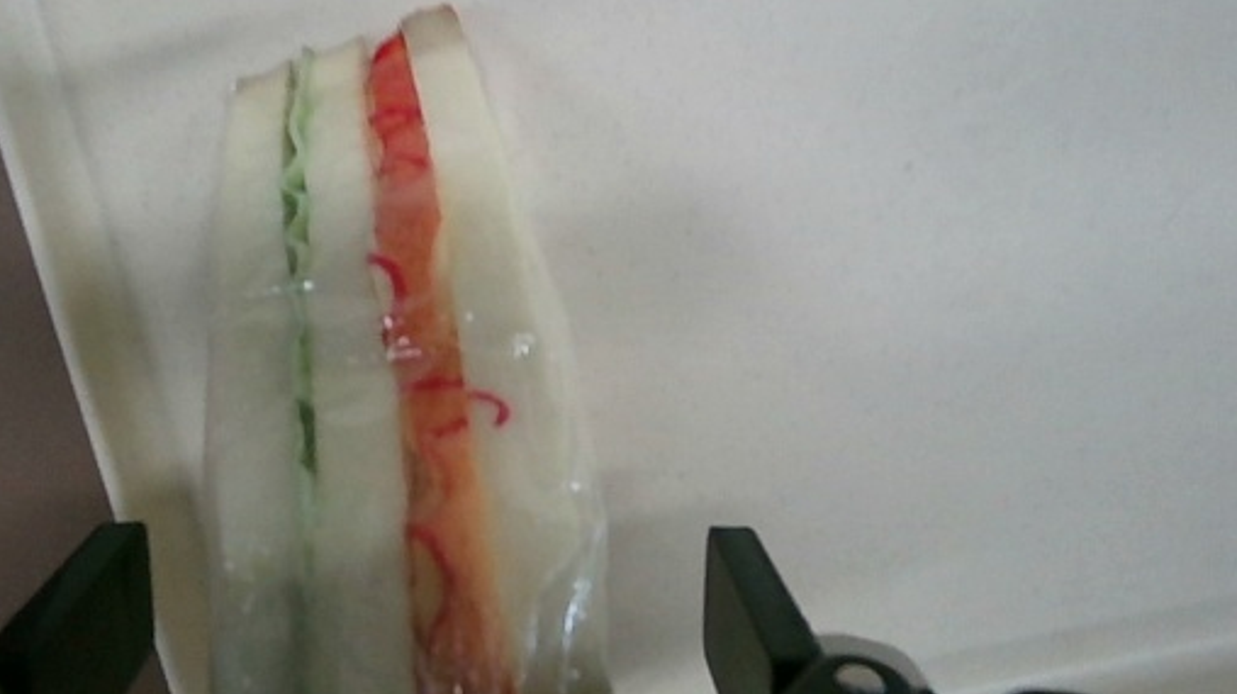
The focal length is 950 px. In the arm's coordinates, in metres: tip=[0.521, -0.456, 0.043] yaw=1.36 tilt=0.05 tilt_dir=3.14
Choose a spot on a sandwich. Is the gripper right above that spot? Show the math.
Sandwich: at (400, 446)
Where the gripper would land: (435, 541)
Offset right in the image: about -0.003 m
Offset up in the image: about 0.025 m
Image right, in the arm's axes = (cos(yaw), sin(yaw)) = (cos(1.36), sin(1.36)) = (0.209, 0.978)
Image up, in the arm's axes = (-sin(yaw), cos(yaw)) = (-0.978, 0.209)
Move = offset right * image right + offset up * image up = -0.003 * (0.209, 0.978) + 0.025 * (-0.978, 0.209) = (-0.025, 0.002) m
Goal = tip + move = (0.521, -0.456) + (-0.025, 0.002) = (0.496, -0.454) m
Length of the move = sqrt((-0.025)^2 + 0.002^2) = 0.025 m
Lined up (within 0.02 m)? 0.025 >= 0.02, so no
